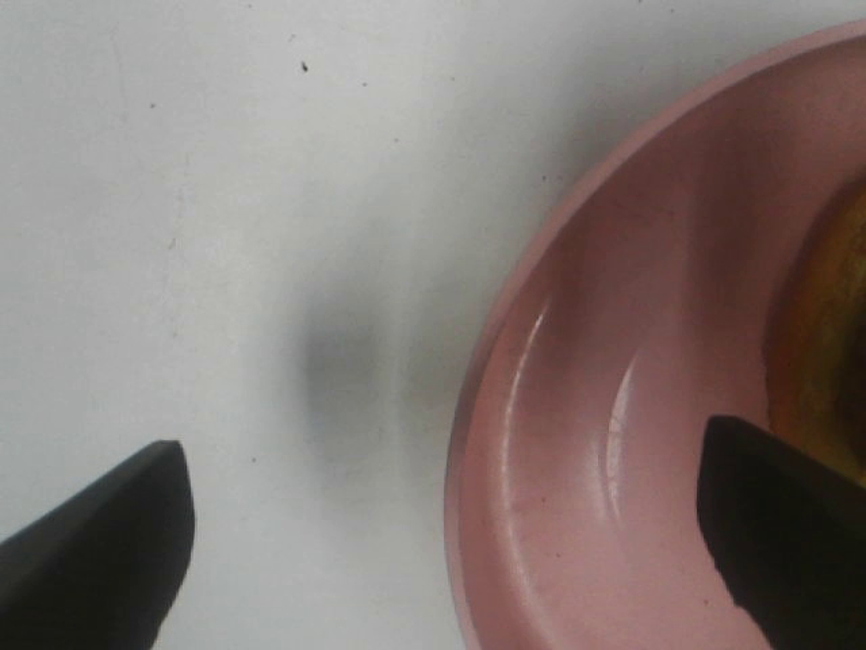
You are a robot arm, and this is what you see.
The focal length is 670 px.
1. If the robot's leftward approach in the camera view was meant to end in line with the burger at 830,327, which error did it make, stopped short or overshot?
Options: overshot | stopped short
overshot
2. Which vertical edge of the picture, left or right, is furthest from the burger at 830,327?
Options: right | left
left
